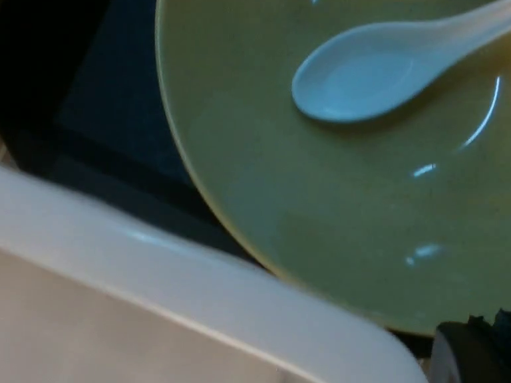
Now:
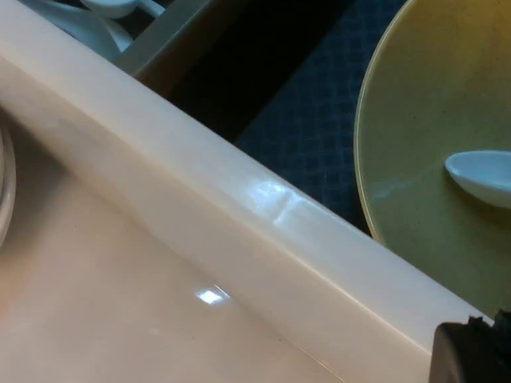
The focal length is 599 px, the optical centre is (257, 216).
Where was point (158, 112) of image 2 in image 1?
out of view
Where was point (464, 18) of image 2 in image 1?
out of view
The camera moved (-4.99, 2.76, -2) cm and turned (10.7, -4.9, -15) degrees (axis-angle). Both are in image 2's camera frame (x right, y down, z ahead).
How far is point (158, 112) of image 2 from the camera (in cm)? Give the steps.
Match in image 1: out of view, so can't triangulate
Depth by eye ≈ 20.3 cm
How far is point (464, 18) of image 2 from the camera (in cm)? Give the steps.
Match in image 1: out of view, so can't triangulate
Depth by eye ≈ 28.4 cm
